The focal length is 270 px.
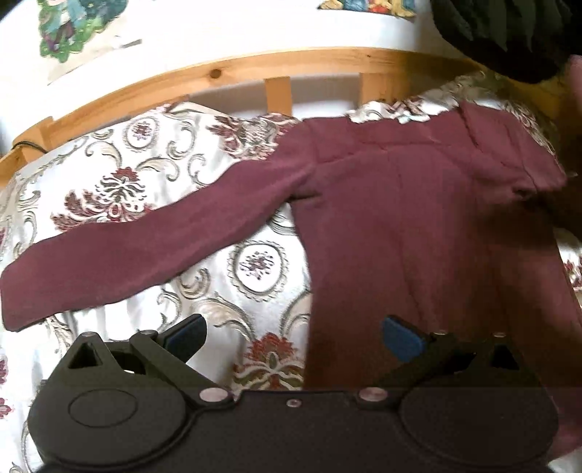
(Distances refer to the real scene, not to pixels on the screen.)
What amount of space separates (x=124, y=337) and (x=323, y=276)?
204 millimetres

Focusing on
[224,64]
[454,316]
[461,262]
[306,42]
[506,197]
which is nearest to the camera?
[454,316]

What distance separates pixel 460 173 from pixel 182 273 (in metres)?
0.38

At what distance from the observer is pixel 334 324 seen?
228mm

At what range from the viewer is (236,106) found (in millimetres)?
448

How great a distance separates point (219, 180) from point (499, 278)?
0.36m

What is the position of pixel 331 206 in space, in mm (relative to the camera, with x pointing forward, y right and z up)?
(299, 40, 51)

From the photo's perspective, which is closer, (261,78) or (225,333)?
(225,333)

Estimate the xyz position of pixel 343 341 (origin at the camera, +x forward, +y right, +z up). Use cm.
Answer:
(21.8, 4.0, -7.6)

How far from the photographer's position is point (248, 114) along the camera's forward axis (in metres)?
0.46

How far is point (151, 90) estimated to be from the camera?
370mm

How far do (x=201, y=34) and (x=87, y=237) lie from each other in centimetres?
42.0

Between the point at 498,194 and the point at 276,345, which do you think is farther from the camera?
the point at 498,194

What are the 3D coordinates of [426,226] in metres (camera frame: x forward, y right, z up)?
(0.283, 0.149, 0.029)

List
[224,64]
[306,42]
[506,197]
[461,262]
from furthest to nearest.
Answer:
[306,42] → [224,64] → [506,197] → [461,262]

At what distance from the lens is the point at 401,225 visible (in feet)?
0.93

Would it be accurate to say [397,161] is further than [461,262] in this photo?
Yes

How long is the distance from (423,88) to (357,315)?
1.667 feet

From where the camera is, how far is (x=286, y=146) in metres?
0.38

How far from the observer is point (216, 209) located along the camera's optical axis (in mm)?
311

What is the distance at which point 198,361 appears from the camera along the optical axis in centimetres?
21.6

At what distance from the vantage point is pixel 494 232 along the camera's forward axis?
270 millimetres

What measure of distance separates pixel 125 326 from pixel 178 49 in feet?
1.60
